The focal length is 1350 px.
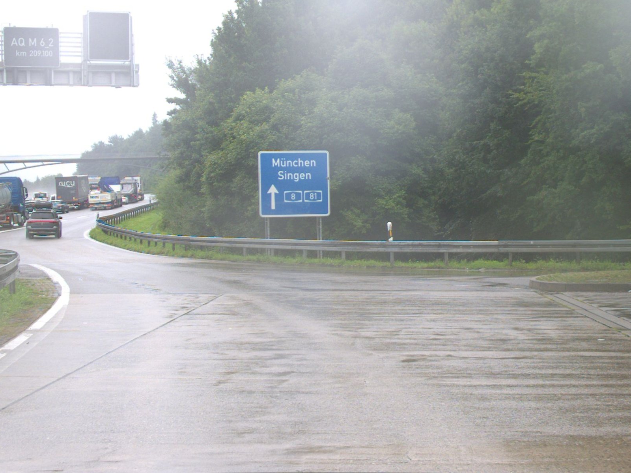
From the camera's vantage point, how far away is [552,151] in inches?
2252

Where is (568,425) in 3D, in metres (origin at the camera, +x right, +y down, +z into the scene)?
(1.77, 1.32, 9.49)

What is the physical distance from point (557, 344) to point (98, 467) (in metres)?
8.40

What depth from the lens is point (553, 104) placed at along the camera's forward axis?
5640 cm

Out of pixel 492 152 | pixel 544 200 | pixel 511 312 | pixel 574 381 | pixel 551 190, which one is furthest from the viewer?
pixel 492 152

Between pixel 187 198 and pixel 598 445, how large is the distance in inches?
2717

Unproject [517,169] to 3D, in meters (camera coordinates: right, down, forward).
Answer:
(8.63, -2.85, 57.74)

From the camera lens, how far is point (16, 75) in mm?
43126

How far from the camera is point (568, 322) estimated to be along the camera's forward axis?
18319 mm

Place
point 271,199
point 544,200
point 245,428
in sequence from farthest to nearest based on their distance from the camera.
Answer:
1. point 544,200
2. point 271,199
3. point 245,428

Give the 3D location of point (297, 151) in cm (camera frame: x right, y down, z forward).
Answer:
(-64, -292, 4704)

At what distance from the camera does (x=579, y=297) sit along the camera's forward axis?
78.6ft

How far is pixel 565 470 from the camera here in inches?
313

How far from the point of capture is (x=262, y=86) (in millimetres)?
59808

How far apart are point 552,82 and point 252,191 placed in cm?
1446

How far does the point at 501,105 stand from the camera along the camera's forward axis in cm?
5980

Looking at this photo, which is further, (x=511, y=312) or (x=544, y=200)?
(x=544, y=200)

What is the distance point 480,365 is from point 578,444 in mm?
4458

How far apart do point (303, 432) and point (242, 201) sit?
44.5 meters

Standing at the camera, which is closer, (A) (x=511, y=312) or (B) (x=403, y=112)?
(A) (x=511, y=312)

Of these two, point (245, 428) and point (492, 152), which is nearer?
point (245, 428)

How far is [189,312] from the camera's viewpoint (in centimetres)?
1976

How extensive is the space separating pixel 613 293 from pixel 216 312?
829cm
